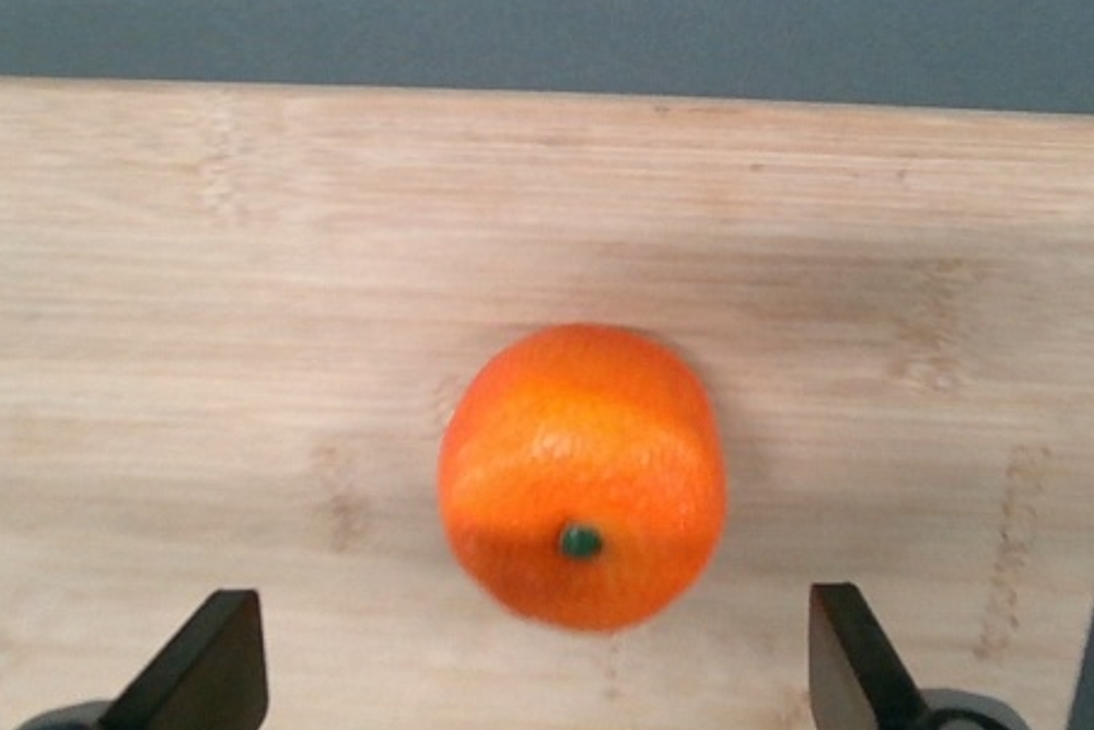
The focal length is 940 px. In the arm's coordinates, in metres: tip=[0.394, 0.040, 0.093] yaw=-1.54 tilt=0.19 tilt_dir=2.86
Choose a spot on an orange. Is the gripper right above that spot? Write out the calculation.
Orange: at (583, 470)
Spot straight below the gripper: (560, 537)
Gap right in the picture ≈ 0.005 m
Gap up in the picture ≈ 0.017 m
Picture right, in the arm's axes = (cos(yaw), sin(yaw)) = (cos(-1.54), sin(-1.54)) = (0.031, -1.000)
Picture up, in the arm's axes = (-sin(yaw), cos(yaw)) = (1.000, 0.031)
Move = gap right × picture right + gap up × picture up = 0.005 × (0.031, -1.000) + 0.017 × (1.000, 0.031) = (0.017, -0.004) m
Goal = tip + move = (0.394, 0.040) + (0.017, -0.004) = (0.411, 0.036) m
Length of the move = √(0.017² + (-0.004)²) = 0.017 m
Lined up (within 0.02 m)? 0.017 < 0.02, so yes
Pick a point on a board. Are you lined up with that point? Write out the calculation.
Board: at (213, 308)
Spot straight below the gripper: (560, 537)
Gap right in the picture ≈ -0.097 m
Gap up in the picture ≈ 0.036 m
Picture right, in the arm's axes = (cos(yaw), sin(yaw)) = (cos(-1.54), sin(-1.54)) = (0.031, -1.000)
Picture up, in the arm's axes = (-sin(yaw), cos(yaw)) = (1.000, 0.031)
Move = gap right × picture right + gap up × picture up = -0.097 × (0.031, -1.000) + 0.036 × (1.000, 0.031) = (0.033, 0.098) m
Goal = tip + move = (0.394, 0.040) + (0.033, 0.098) = (0.427, 0.138) m
Length of the move = √(0.033² + 0.098²) = 0.103 m
Lined up (within 0.02 m)? 0.103 ≥ 0.02, so no
